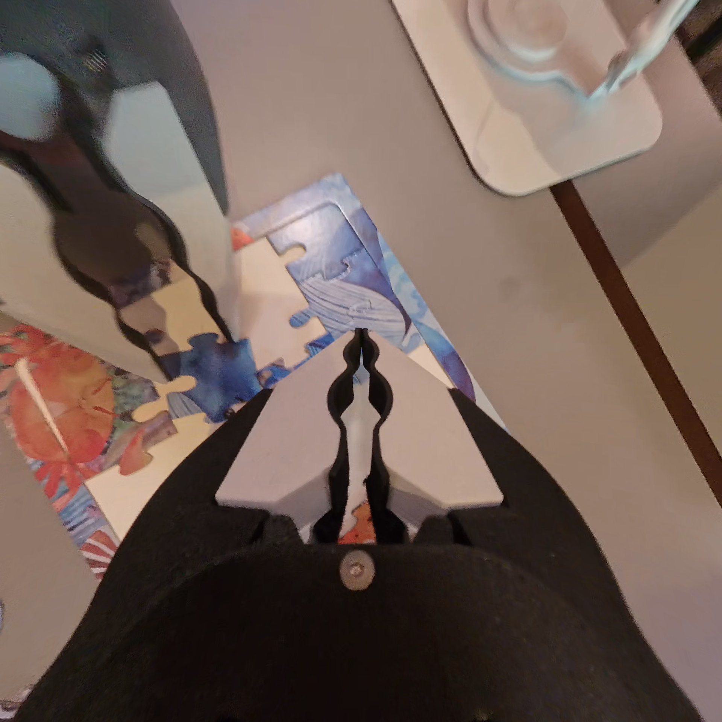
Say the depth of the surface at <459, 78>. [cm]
approximately 20.6 centimeters
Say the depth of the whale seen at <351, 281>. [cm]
approximately 18.2 centimeters
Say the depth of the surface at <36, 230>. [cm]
approximately 8.7 centimeters
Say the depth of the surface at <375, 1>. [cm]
approximately 20.8 centimeters
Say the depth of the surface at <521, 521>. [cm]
approximately 6.0 centimeters
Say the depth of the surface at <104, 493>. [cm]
approximately 14.9 centimeters
